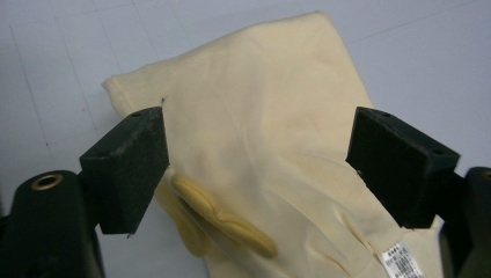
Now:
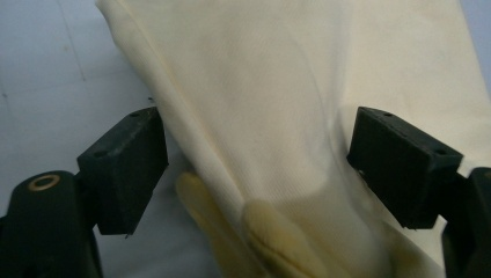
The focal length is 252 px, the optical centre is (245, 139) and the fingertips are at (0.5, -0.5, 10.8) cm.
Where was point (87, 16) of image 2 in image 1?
[96, 87]
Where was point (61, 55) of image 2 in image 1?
[81, 114]
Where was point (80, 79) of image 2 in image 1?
[93, 128]
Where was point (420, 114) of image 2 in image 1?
[323, 128]
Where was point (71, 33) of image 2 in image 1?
[86, 99]
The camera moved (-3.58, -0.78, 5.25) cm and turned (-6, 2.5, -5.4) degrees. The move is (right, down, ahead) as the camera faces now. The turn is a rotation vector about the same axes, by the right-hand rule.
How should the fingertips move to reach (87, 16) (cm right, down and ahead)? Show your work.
Match in image 1: (96, 87)
Lens distortion: small
Corrected for the turn = (96, 87) rotated by (6, -2.5, 5.4) degrees = (83, 42)
Disparity in y = 42 - 16 = 26 px
Pixels from centre = 42 - 139 = -97 px
Depth = (focal length * move down - pixels from centre * move ahead) / disparity = (252 * (-0.78) - (-97) * 5.25) / 26 = (-196.56 - (-509.25)) / 26 = 312.69 / 26 = 12.0 cm
Right of the camera = (x - centre x) * depth / focal length = (87 - 245) * 12.0 / 252 = -7.5 cm
Down from the camera = (y - centre y) * depth / focal length = (16 - 139) * 12.0 / 252 = -5.9 cm
Offset = (right, down, depth) - fingertips = (-7.5, -5.9, 12.0) - (0.5, -0.5, 10.8) = (-8.0, -5.4, 1.2) cm
Would the fingertips close on that exact spot? no
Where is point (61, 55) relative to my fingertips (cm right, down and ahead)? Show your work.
Match in image 1: (81, 114)
Lens distortion: small
Corrected for the turn = (81, 114) rotated by (6, -2.5, 5.4) degrees = (66, 69)
Disparity in y = 69 - 55 = 14 px
Pixels from centre = 69 - 139 = -70 px
Depth = (focal length * move down - pixels from centre * move ahead) / disparity = (252 * (-0.78) - (-70) * 5.25) / 14 = (-196.56 - (-367.5)) / 14 = 170.94 / 14 = 12.2 cm
Right of the camera = (x - centre x) * depth / focal length = (61 - 245) * 12.2 / 252 = -8.9 cm
Down from the camera = (y - centre y) * depth / focal length = (55 - 139) * 12.2 / 252 = -4.1 cm
Offset = (right, down, depth) - fingertips = (-8.9, -4.1, 12.2) - (0.5, -0.5, 10.8) = (-9.4, -3.6, 1.4) cm
Would the fingertips close on that exact spot? no
